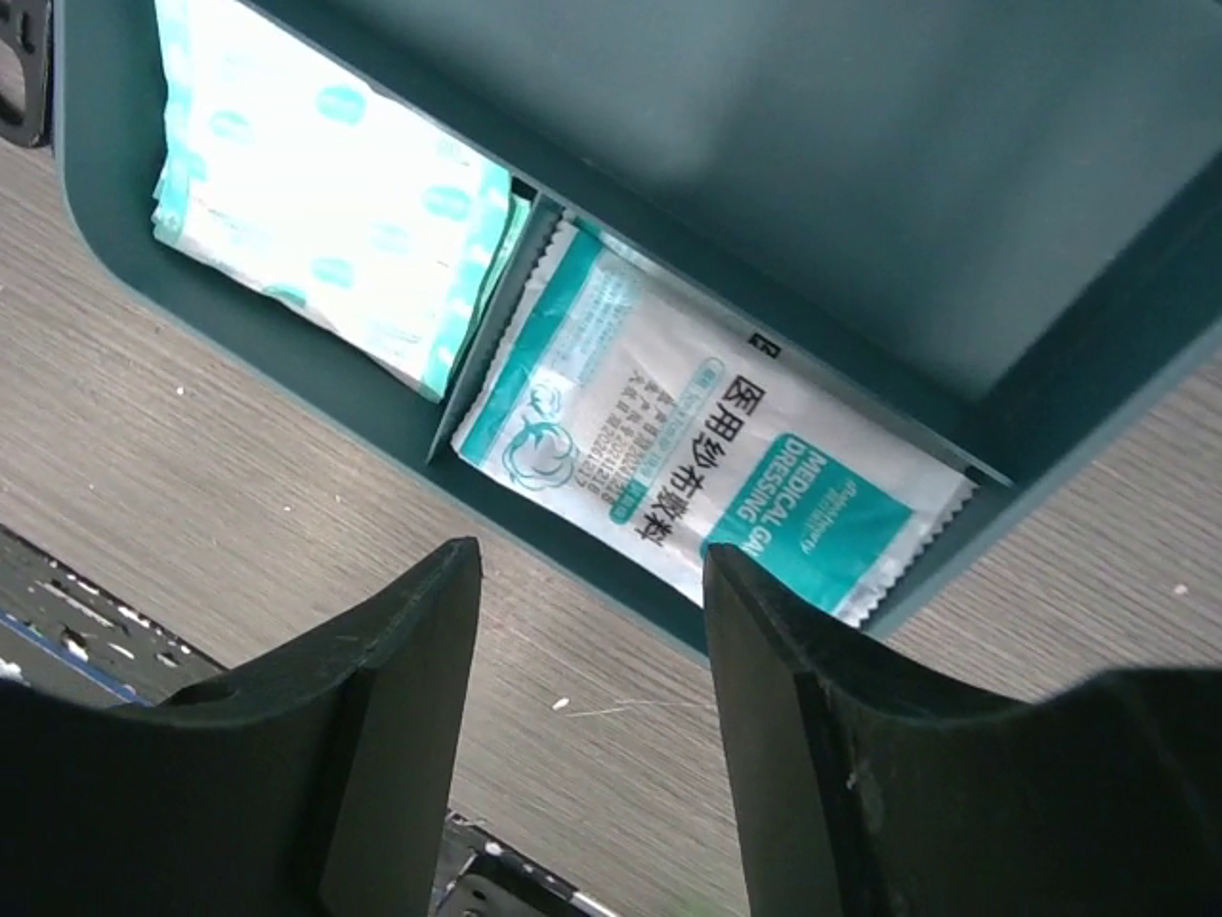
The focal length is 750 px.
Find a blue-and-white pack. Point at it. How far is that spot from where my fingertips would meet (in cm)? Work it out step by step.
Where the fingertips would meet: at (589, 557), depth ≈ 14.9 cm
Blue-and-white pack: at (652, 421), depth ≈ 16.3 cm
Ahead = object depth − fingertip depth = 16.3 − 14.9 = 1.4 cm
Right of the fingertips ≈ 1.3 cm
Down from the fingertips ≈ -2.8 cm
Total distance = √(ahead² + right² + down²) = √(1.4² + 1.3² + (-2.8)²) = 3.4 cm
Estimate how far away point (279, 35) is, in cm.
15.5
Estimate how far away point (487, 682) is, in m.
0.26
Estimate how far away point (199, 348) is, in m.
0.22
